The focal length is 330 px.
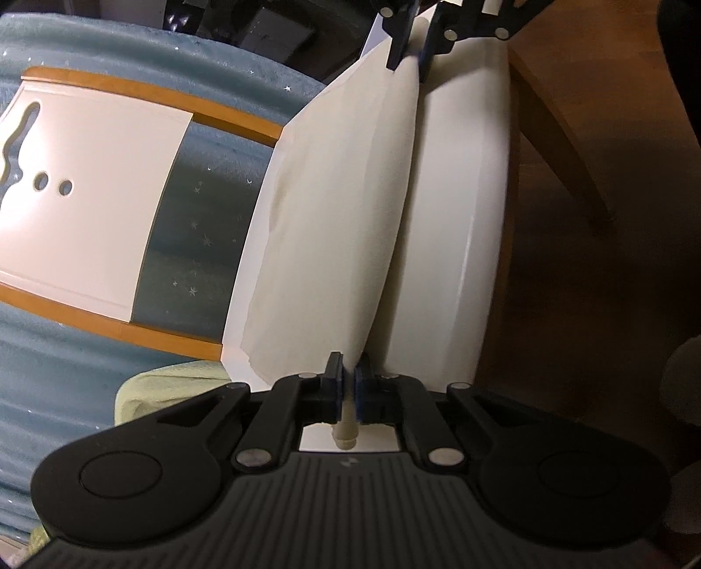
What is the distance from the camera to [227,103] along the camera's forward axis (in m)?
0.68

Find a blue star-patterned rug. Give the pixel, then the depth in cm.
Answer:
[206, 210], 67.2 cm

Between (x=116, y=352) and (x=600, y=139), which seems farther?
(x=116, y=352)

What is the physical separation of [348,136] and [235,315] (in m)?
0.28

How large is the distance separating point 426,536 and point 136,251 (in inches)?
18.32

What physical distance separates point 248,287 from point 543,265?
48.7 centimetres

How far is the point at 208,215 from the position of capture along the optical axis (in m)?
0.68

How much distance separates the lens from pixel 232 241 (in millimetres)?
705

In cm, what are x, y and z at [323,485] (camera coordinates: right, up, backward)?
(-0.5, -3.6, -5.2)

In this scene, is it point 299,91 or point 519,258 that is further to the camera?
point 299,91

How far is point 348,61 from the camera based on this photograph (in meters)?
1.09

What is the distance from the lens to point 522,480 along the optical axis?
49 millimetres

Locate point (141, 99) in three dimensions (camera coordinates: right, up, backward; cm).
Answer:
(-30.7, 27.5, -34.1)

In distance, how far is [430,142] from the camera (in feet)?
0.49

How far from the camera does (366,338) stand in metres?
0.14

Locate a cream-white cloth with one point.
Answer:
(333, 228)

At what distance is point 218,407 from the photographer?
0.259 ft

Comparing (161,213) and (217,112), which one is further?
(161,213)

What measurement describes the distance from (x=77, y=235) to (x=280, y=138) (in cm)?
32.5
